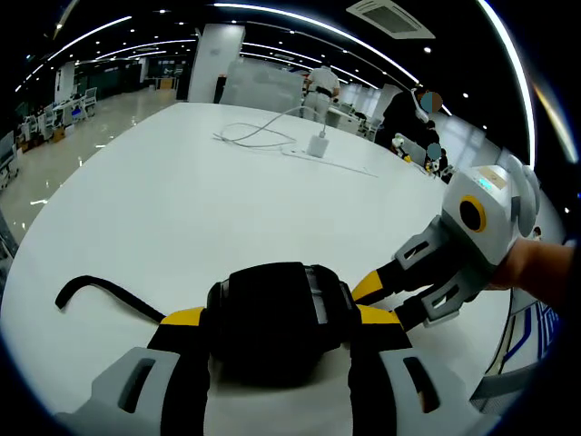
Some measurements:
Seen from the camera, the black tape measure located at 274,316 lies at a depth of 2.8 in.
Weighing the table located at 218,200 against the spot at 142,153 for camera distance, the nearer is the table located at 218,200.
The camera sees the spot at 208,200 at a depth of 9.4 in.
